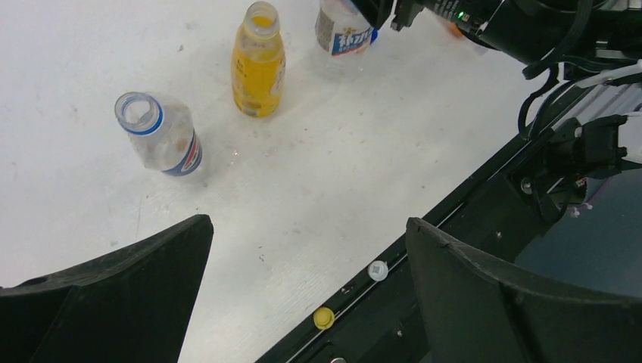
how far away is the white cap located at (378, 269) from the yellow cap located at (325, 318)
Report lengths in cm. approximately 10.8 centimeters
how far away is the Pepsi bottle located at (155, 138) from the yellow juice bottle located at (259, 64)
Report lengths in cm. approximately 12.6 centimeters
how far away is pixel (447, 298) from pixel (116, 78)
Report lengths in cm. approximately 50.1 centimeters
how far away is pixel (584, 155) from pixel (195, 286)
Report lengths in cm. approximately 59.9 centimeters
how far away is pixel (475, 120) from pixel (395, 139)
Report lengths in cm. approximately 16.0 centimeters
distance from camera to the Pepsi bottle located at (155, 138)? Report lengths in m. approximately 0.252 meters
